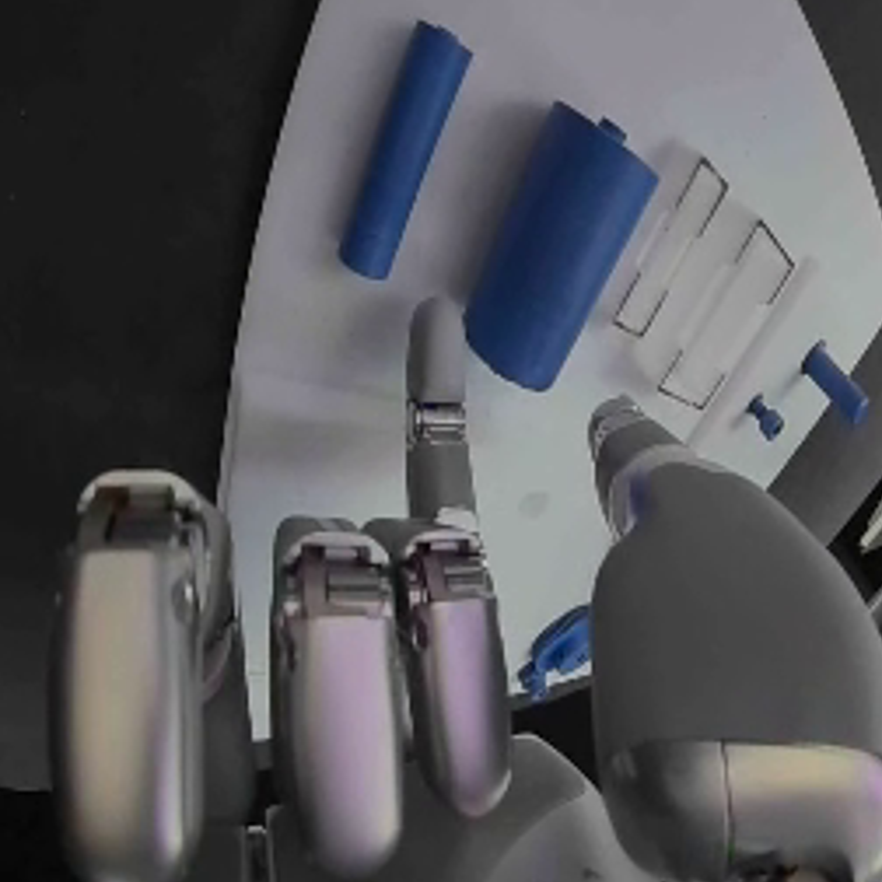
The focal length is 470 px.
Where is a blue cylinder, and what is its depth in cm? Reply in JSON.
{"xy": [579, 201], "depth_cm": 10.7}
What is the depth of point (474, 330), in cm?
12.8
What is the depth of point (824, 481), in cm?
43.6
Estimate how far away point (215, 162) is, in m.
0.093
